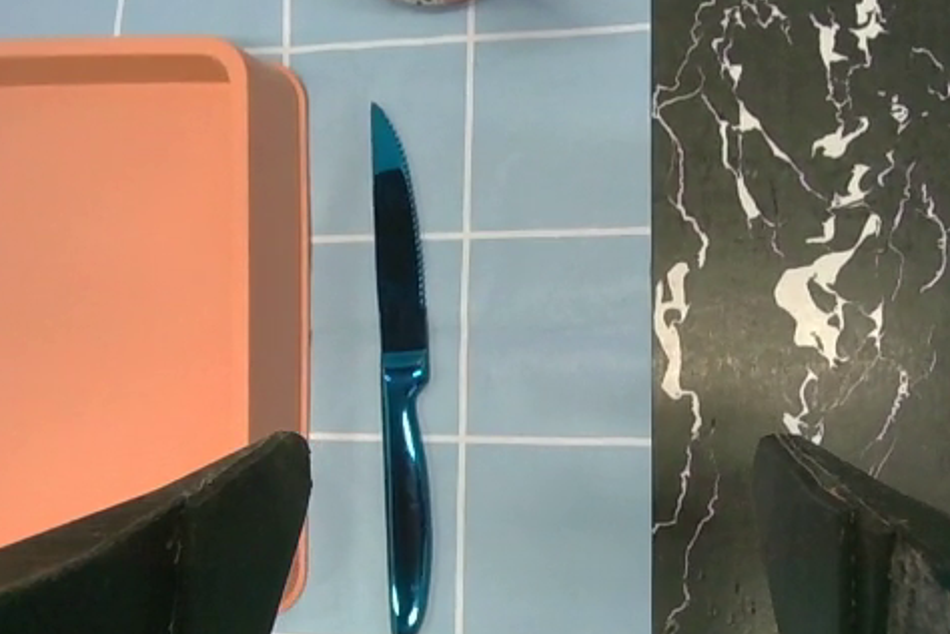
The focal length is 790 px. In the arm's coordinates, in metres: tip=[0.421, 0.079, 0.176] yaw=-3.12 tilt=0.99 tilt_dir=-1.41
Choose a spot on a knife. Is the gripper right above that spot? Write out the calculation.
Knife: at (399, 269)
Going straight down, the gripper lands at: (621, 440)
Error right in the image ≈ -0.089 m
Error up in the image ≈ 0.068 m
Image right, in the arm's axes = (cos(yaw), sin(yaw)) = (cos(-3.12), sin(-3.12)) = (-1.000, -0.022)
Image up, in the arm's axes = (-sin(yaw), cos(yaw)) = (0.022, -1.000)
Move = error right × image right + error up × image up = -0.089 × (-1.000, -0.022) + 0.068 × (0.022, -1.000) = (0.090, -0.066) m
Goal = tip + move = (0.421, 0.079) + (0.090, -0.066) = (0.511, 0.013) m
Length of the move = √(0.090² + (-0.066)²) = 0.112 m
Lined up (within 0.02 m)? 0.112 ≥ 0.02, so no
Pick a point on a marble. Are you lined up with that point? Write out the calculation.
Marble: at (934, 85)
Going straight down, the gripper lands at: (621, 440)
Error right in the image ≈ 0.120 m
Error up in the image ≈ 0.132 m
Image right, in the arm's axes = (cos(yaw), sin(yaw)) = (cos(-3.12), sin(-3.12)) = (-1.000, -0.022)
Image up, in the arm's axes = (-sin(yaw), cos(yaw)) = (0.022, -1.000)
Move = error right × image right + error up × image up = 0.120 × (-1.000, -0.022) + 0.132 × (0.022, -1.000) = (-0.117, -0.135) m
Goal = tip + move = (0.421, 0.079) + (-0.117, -0.135) = (0.304, -0.056) m
Length of the move = √((-0.117)² + (-0.135)²) = 0.179 m
Lined up (within 0.02 m)? 0.179 ≥ 0.02, so no
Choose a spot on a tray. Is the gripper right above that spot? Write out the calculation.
Tray: at (119, 181)
Going straight down, the gripper lands at: (621, 440)
Error right in the image ≈ -0.208 m
Error up in the image ≈ 0.108 m
Image right, in the arm's axes = (cos(yaw), sin(yaw)) = (cos(-3.12), sin(-3.12)) = (-1.000, -0.022)
Image up, in the arm's axes = (-sin(yaw), cos(yaw)) = (0.022, -1.000)
Move = error right × image right + error up × image up = -0.208 × (-1.000, -0.022) + 0.108 × (0.022, -1.000) = (0.210, -0.103) m
Goal = tip + move = (0.421, 0.079) + (0.210, -0.103) = (0.631, -0.024) m
Length of the move = √(0.210² + (-0.103)²) = 0.234 m
Lined up (within 0.02 m)? 0.234 ≥ 0.02, so no
